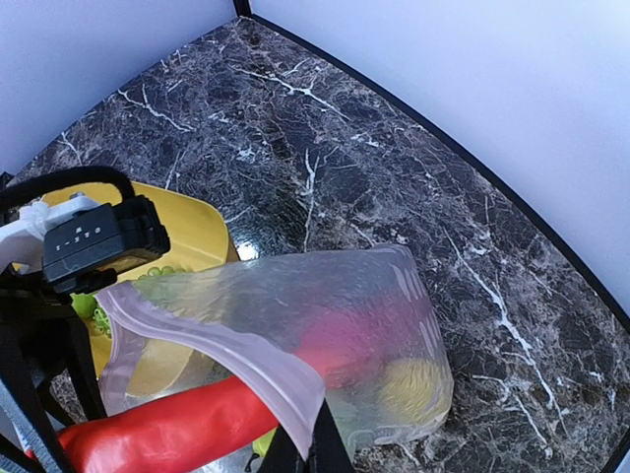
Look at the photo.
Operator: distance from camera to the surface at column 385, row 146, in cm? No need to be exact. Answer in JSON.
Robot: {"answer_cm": 48}
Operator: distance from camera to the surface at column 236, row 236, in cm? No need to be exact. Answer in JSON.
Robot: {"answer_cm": 44}
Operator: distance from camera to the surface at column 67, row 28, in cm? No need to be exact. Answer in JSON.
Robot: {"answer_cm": 47}
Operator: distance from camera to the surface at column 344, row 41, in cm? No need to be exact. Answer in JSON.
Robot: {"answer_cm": 55}
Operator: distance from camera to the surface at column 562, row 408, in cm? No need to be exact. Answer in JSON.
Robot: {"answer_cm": 30}
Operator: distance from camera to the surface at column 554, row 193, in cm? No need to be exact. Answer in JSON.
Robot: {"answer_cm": 38}
